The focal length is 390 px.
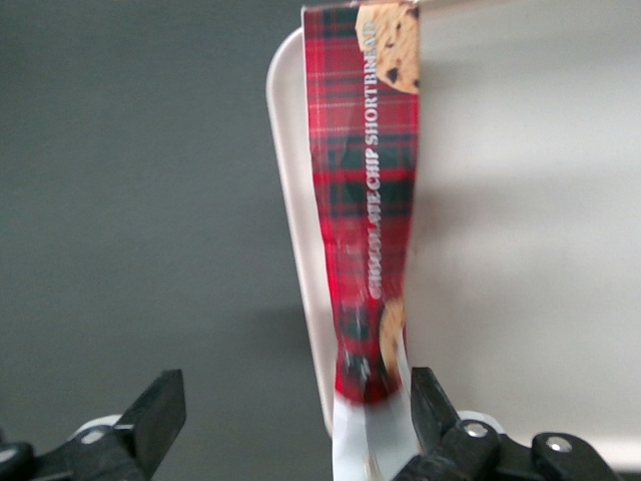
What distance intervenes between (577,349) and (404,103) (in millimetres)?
174

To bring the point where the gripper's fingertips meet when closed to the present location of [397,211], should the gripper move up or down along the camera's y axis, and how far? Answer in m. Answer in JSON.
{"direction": "up", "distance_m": 0.065}

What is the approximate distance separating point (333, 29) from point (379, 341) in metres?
0.12

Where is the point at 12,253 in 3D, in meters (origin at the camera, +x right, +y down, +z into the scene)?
(-0.230, 0.005, 0.285)

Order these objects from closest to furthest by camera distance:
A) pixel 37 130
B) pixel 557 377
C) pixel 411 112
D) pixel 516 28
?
pixel 411 112
pixel 516 28
pixel 557 377
pixel 37 130

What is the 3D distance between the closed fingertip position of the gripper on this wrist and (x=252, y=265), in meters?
0.10

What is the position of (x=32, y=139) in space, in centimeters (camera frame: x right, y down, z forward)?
(-19.8, -7.2, 26.3)

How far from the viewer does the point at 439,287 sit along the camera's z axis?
0.730ft

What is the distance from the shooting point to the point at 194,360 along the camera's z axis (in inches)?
10.50

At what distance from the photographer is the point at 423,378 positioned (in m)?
0.13

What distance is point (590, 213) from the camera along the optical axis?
199 millimetres

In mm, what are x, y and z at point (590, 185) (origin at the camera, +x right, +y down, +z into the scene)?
(136, -30, 196)

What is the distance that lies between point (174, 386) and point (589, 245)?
0.685ft

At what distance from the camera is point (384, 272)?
14.6 centimetres

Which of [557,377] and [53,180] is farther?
[53,180]

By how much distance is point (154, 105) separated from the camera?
238 millimetres

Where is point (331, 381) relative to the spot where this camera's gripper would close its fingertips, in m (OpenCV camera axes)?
(0.017, 0.032, 0.078)

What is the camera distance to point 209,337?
0.854ft

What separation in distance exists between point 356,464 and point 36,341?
26.9cm

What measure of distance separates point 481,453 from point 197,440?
0.803 ft

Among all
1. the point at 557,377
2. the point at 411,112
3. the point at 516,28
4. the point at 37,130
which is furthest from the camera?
the point at 37,130

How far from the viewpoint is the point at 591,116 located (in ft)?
0.62

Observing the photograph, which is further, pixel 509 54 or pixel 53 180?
pixel 53 180

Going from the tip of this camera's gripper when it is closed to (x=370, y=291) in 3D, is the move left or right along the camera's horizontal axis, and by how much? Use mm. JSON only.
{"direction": "right", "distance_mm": 30}

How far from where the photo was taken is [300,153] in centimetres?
22.2

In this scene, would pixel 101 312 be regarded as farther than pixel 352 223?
Yes

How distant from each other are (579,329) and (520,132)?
11.1cm
